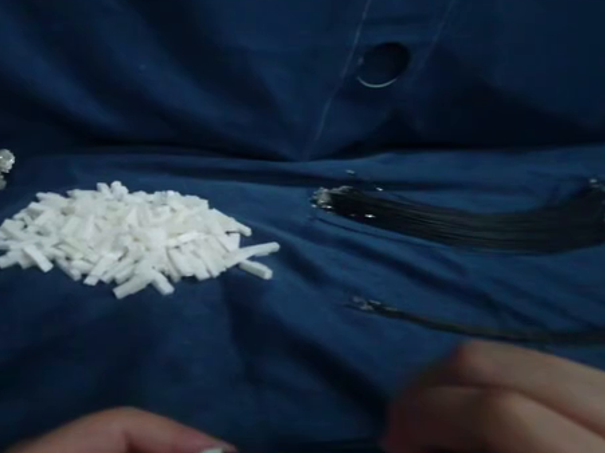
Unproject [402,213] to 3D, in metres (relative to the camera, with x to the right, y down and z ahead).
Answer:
(0.086, -0.018, 0.454)

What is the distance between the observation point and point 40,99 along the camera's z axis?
1.135 feet

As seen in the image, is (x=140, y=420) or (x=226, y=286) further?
(x=226, y=286)

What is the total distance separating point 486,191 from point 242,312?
0.330 meters

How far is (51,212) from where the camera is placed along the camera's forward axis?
0.328m

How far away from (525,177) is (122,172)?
426 mm

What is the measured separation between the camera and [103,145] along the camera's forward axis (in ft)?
1.357

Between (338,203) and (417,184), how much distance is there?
0.101m

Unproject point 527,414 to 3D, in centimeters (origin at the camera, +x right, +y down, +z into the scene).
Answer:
(4.4, 5.3, 12.2)

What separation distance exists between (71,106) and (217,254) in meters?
0.240

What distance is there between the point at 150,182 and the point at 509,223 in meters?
0.333

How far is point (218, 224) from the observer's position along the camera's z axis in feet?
1.191

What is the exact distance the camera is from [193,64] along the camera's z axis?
1.167ft

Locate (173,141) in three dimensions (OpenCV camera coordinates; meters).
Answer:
(-0.128, -0.116, 0.420)

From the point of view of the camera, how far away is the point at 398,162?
1.748 feet

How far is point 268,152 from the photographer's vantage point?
0.447m

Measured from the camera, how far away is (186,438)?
15.4cm

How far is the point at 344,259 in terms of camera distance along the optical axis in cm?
37.4
